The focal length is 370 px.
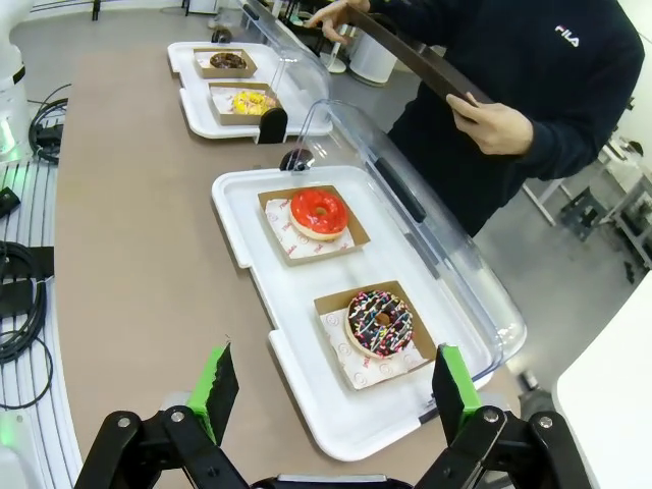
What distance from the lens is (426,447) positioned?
0.421 meters

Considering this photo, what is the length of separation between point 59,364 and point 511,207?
3.038 metres

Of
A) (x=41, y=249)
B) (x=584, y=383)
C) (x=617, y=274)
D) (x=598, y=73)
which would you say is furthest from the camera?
(x=617, y=274)

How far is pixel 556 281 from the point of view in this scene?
2.364 metres

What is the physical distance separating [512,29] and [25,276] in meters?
0.969

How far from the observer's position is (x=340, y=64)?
132.57 inches

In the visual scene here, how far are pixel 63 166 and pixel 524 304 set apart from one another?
7.760ft

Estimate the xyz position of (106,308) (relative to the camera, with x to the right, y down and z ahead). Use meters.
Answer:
(-0.274, 0.068, 0.402)

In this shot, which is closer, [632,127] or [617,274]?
[617,274]

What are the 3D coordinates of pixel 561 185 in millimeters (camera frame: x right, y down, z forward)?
(2581, -745, 3440)

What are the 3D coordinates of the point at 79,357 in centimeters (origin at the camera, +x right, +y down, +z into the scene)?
(-28.8, 12.1, 35.3)

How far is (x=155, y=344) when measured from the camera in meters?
0.399

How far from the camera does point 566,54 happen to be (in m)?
0.466

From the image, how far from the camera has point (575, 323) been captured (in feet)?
7.080

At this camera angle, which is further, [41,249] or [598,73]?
[41,249]

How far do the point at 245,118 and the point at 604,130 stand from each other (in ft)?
2.213

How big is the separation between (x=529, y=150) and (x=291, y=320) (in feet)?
1.320

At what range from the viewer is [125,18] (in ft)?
9.322

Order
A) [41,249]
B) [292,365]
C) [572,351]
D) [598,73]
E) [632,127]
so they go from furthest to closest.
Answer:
[632,127] > [572,351] > [41,249] > [598,73] > [292,365]

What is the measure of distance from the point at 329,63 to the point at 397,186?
132.16 inches

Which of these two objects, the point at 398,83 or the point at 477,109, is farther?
the point at 398,83

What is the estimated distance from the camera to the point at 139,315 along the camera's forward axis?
413 millimetres

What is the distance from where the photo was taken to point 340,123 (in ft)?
1.580
